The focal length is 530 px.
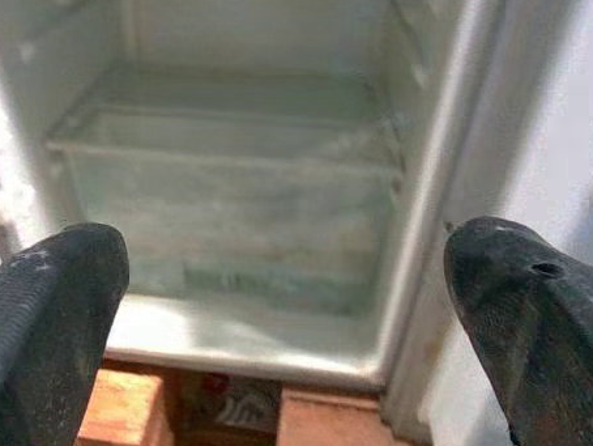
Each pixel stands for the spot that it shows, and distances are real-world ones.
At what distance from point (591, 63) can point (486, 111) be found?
9.7 cm

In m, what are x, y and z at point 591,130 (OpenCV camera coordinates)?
(0.154, -0.049, 0.288)

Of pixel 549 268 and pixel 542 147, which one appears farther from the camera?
pixel 542 147

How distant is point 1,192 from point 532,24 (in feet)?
1.538

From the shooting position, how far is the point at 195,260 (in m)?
0.653

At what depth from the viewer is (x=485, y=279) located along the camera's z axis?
0.298 feet

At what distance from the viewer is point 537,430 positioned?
0.079 meters

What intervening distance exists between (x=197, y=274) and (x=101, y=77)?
0.942 feet

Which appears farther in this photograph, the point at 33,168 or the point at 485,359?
the point at 33,168

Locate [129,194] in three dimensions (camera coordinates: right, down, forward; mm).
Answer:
(-190, -33, 590)

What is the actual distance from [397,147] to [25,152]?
377 millimetres

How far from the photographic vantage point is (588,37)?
0.957 ft

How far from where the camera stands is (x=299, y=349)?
64.8 cm

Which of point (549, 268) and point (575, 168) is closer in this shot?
point (549, 268)

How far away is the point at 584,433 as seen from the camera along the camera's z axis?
0.225 feet

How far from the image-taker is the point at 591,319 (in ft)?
0.221

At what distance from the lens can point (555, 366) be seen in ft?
0.239

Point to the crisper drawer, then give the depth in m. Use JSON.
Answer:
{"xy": [229, 202], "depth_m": 0.594}
